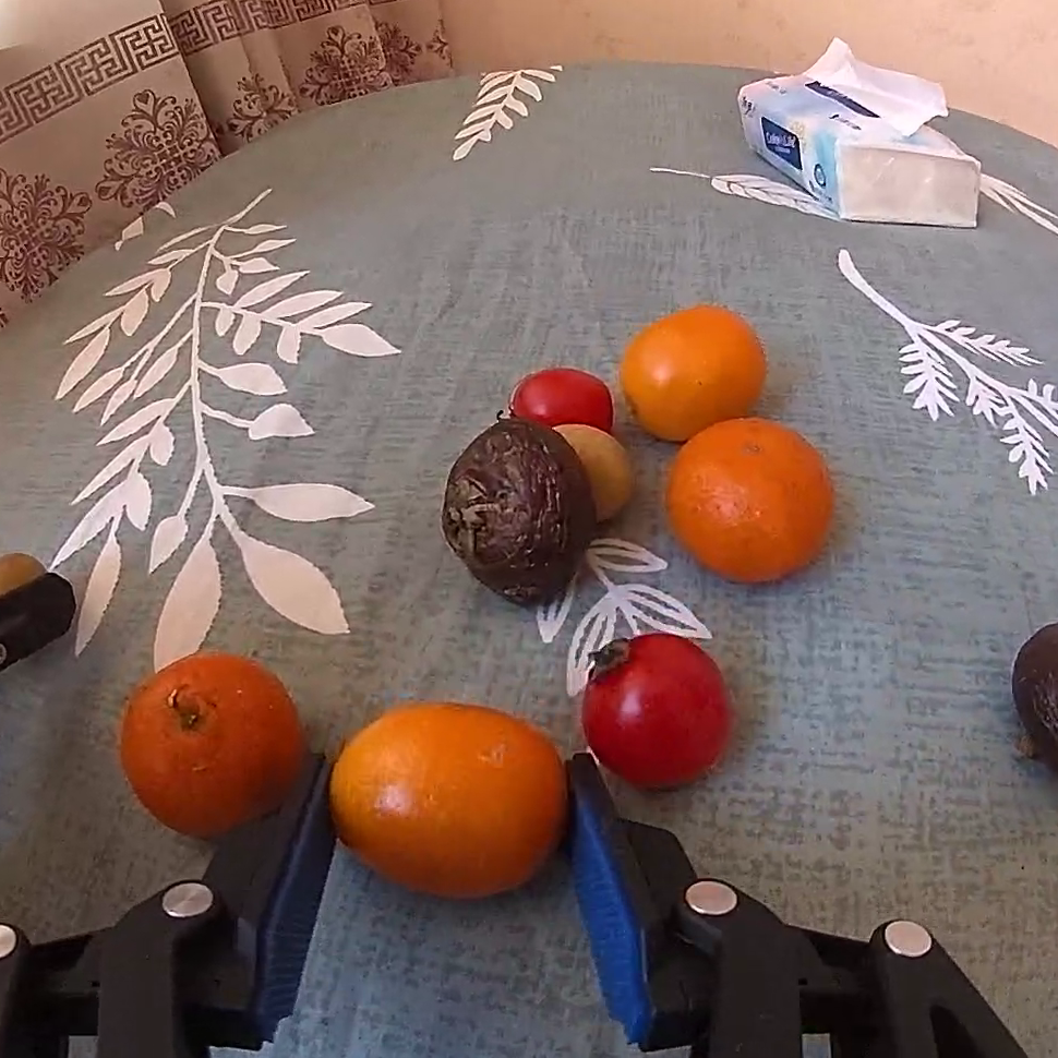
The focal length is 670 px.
Which way would a fan aimed from the orange fruit @ (750, 489) at the large dark brown fruit @ (519, 514) push the air, right or left as seen by the camera?
[A] left
[B] right
A
If this image were projected onto a thin screen and watched from in front of the screen, would the large dark brown fruit @ (519, 514) appear to the left or right of the orange fruit @ (750, 489)?
[A] right
[B] left
B
Using the usual image convention with the origin at the top-left corner, which has a greater row index: the red fruit @ (653, 700) or the orange fruit @ (750, 489)?
[A] the orange fruit
[B] the red fruit
B
